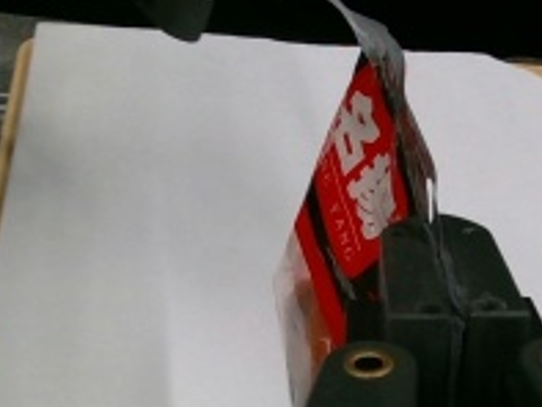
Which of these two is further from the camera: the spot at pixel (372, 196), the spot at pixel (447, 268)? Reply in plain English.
Seen from the camera, of the spot at pixel (372, 196) and the spot at pixel (447, 268) the further one is the spot at pixel (372, 196).
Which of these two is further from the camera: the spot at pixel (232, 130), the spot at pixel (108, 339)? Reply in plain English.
Seen from the camera, of the spot at pixel (232, 130) and the spot at pixel (108, 339) the further one is the spot at pixel (232, 130).
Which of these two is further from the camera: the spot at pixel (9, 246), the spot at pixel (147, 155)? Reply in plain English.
Seen from the camera, of the spot at pixel (9, 246) and the spot at pixel (147, 155) the further one is the spot at pixel (147, 155).
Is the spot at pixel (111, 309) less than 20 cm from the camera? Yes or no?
no
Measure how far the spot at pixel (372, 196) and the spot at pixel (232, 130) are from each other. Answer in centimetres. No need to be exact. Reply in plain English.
A string stretched from the spot at pixel (372, 196) to the spot at pixel (232, 130) would measure 33 cm.
